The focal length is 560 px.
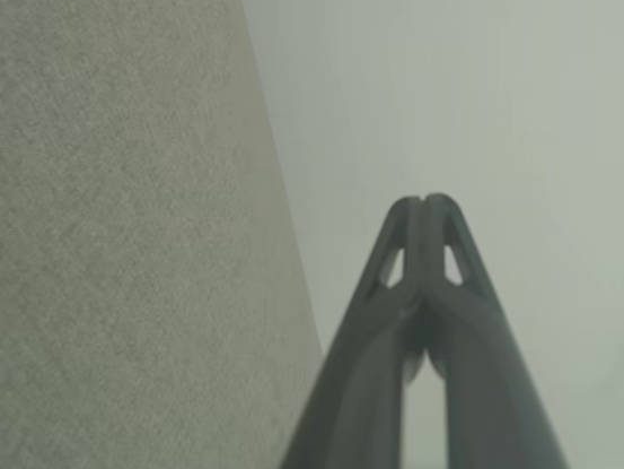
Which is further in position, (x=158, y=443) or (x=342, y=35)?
(x=342, y=35)

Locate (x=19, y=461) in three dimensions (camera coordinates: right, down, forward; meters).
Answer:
(-0.088, 0.069, 0.199)

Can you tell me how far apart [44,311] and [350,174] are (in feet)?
1.795

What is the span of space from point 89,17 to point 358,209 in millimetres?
569

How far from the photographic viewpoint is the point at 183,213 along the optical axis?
27.7cm

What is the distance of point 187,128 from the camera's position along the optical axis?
0.277m

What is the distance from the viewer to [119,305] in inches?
9.32

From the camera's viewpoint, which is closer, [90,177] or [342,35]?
[90,177]

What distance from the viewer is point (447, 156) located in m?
0.668

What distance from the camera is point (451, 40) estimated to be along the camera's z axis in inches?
22.41

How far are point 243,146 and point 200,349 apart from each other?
11.6cm

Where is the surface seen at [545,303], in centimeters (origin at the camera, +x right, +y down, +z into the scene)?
(34.5, 10.7, 78.8)

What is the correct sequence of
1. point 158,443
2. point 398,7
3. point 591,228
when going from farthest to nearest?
point 591,228 → point 398,7 → point 158,443

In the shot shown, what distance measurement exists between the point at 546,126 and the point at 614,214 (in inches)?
6.49

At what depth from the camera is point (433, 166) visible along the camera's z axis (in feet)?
2.241

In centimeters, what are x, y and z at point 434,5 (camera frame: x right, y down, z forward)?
(12.5, -24.1, 54.9)

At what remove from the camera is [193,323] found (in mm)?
291

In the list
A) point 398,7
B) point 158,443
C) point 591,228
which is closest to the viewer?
point 158,443

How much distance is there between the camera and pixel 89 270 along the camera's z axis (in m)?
0.220

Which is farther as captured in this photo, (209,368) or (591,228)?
(591,228)

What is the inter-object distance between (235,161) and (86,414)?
0.150 metres

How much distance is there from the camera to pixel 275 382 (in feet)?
1.303
